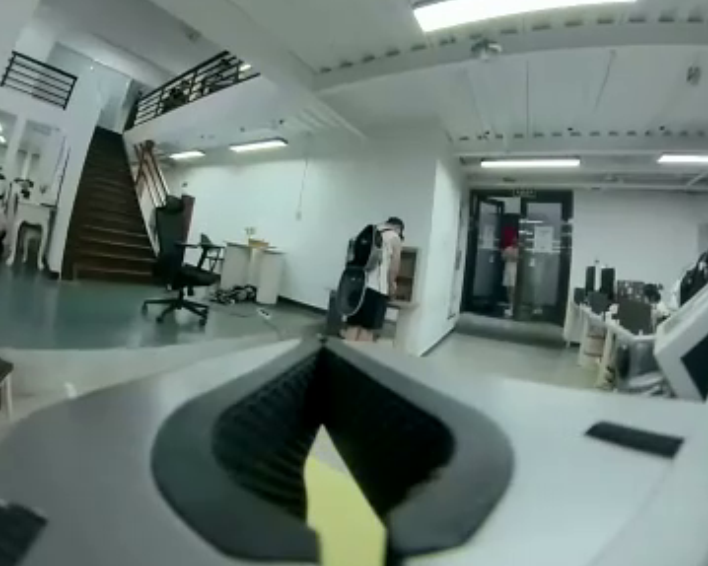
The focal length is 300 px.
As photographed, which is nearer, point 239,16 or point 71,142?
point 239,16

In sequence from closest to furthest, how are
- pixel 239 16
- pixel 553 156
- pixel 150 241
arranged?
pixel 239 16 < pixel 553 156 < pixel 150 241

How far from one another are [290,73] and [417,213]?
1942 millimetres

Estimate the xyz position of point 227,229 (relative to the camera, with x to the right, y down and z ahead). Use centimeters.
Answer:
(-200.0, -78.4, 439.7)

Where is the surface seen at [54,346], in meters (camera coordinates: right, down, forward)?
(-1.581, 0.468, 1.198)

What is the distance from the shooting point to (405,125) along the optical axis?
3155 mm

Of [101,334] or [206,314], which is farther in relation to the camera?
[206,314]

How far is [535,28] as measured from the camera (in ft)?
4.488

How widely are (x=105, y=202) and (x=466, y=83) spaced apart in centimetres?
460.8

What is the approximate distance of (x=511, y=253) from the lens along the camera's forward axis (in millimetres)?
4818

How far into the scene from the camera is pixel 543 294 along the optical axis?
15.304 ft

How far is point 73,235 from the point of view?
2.205 metres

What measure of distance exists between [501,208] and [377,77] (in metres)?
3.710

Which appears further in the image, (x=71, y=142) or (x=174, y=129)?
(x=174, y=129)

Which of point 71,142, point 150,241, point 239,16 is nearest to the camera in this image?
point 239,16

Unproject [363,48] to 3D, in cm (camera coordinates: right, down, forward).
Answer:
(12.6, -178.9, 182.6)

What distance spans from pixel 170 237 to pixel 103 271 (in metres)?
1.245

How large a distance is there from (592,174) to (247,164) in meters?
5.480

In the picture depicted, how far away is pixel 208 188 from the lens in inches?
181.77

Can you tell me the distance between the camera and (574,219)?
429.1 centimetres

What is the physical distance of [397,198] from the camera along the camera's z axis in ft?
10.656

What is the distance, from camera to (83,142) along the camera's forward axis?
2.066 metres

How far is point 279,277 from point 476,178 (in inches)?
142.81
